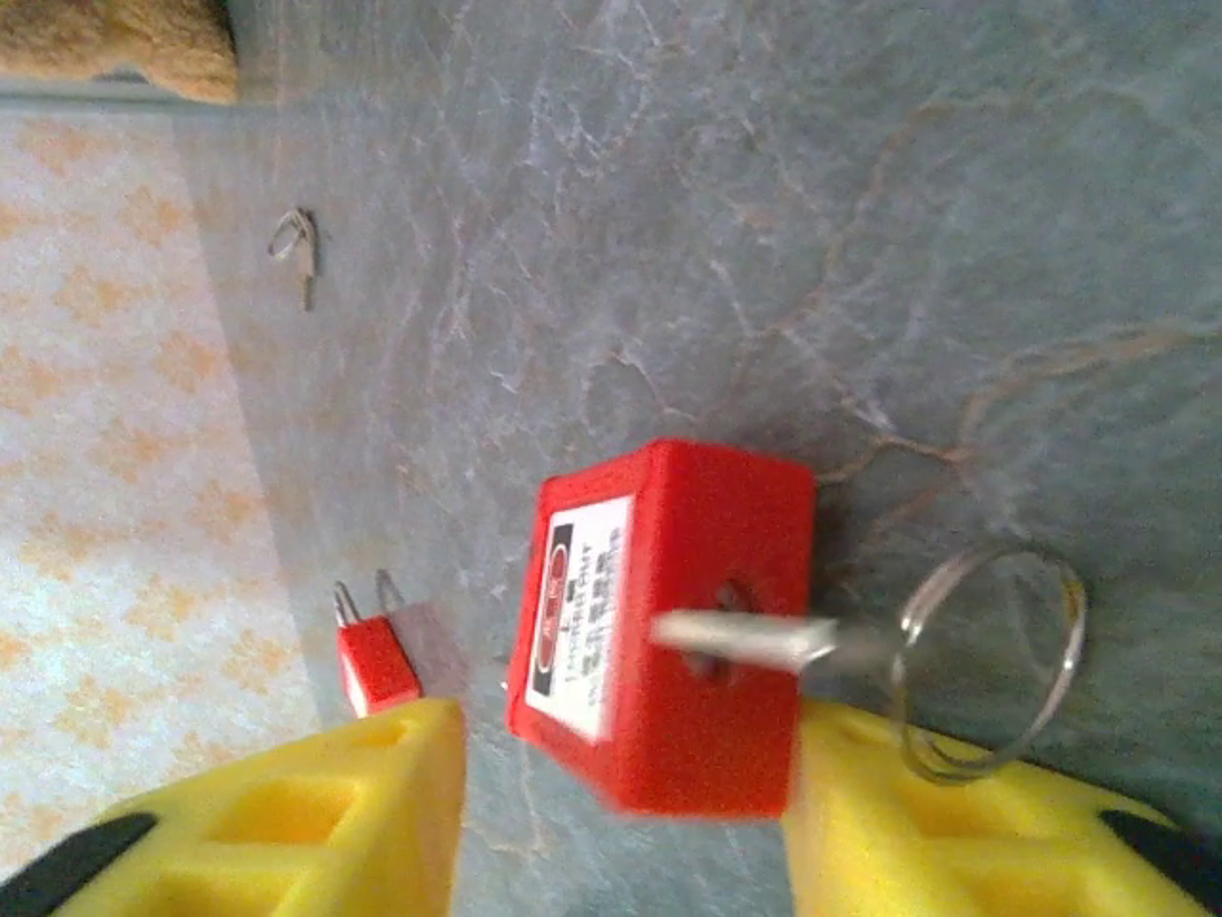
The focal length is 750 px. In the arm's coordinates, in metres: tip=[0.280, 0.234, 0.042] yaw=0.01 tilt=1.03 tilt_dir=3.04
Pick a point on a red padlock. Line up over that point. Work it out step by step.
Red padlock: pixel (669, 526)
Where the gripper would land: (621, 733)
Offset right in the picture ≈ 0.006 m
Offset up in the picture ≈ 0.032 m
Picture right, in the arm's axes = (cos(yaw), sin(yaw)) = (cos(0.01), sin(0.01)) = (1.000, 0.010)
Picture up, in the arm's axes = (-sin(yaw), cos(yaw)) = (-0.010, 1.000)
Move = offset right × picture right + offset up × picture up = 0.006 × (1.000, 0.010) + 0.032 × (-0.010, 1.000) = (0.006, 0.032) m
Target = tip + move = (0.280, 0.234) + (0.006, 0.032) = (0.286, 0.266) m
Length of the move = √(0.006² + 0.032²) = 0.033 m
Lined up already (within 0.02 m)? 0.033 ≥ 0.02, so no
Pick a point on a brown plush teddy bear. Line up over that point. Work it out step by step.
Brown plush teddy bear: pixel (52, 39)
Where the gripper would land: (621, 733)
Offset right in the picture ≈ -0.349 m
Offset up in the picture ≈ 0.117 m
Picture right, in the arm's axes = (cos(yaw), sin(yaw)) = (cos(0.01), sin(0.01)) = (1.000, 0.010)
Picture up, in the arm's axes = (-sin(yaw), cos(yaw)) = (-0.010, 1.000)
Move = offset right × picture right + offset up × picture up = -0.349 × (1.000, 0.010) + 0.117 × (-0.010, 1.000) = (-0.350, 0.114) m
Target = tip + move = (0.280, 0.234) + (-0.350, 0.114) = (-0.070, 0.348) m
Length of the move = √((-0.350)² + 0.114²) = 0.368 m
Lined up already (within 0.02 m)? 0.368 ≥ 0.02, so no
